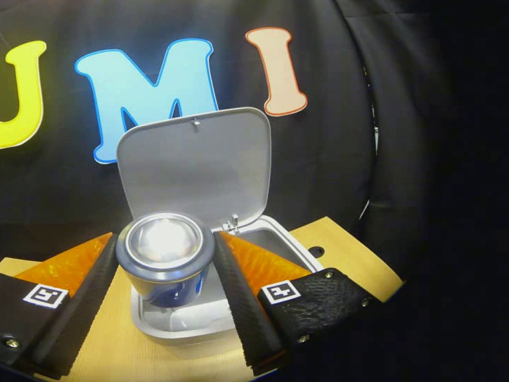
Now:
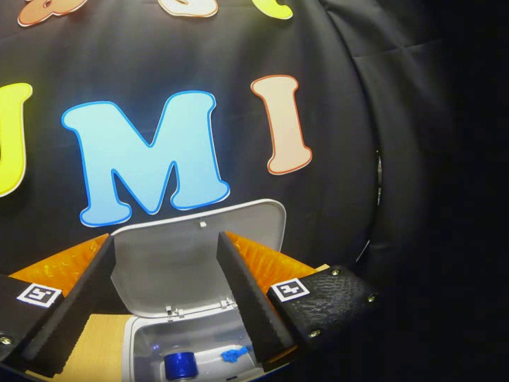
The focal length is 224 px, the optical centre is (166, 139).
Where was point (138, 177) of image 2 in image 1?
[145, 113]
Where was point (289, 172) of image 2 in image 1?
[285, 114]
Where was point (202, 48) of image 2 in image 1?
[199, 4]
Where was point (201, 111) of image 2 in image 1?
[199, 55]
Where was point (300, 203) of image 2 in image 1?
[297, 149]
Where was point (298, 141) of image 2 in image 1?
[293, 86]
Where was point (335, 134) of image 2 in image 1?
[329, 83]
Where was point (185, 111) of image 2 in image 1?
[185, 55]
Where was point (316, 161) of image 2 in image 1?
[311, 107]
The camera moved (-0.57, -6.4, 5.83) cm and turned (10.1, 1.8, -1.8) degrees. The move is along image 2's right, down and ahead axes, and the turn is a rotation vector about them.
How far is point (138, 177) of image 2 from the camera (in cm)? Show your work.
Match in image 1: (145, 113)
Lens distortion: too large to triangulate
Depth ≈ 45.1 cm
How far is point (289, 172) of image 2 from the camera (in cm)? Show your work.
Match in image 1: (285, 114)
Lens distortion: too large to triangulate
Depth ≈ 51.6 cm
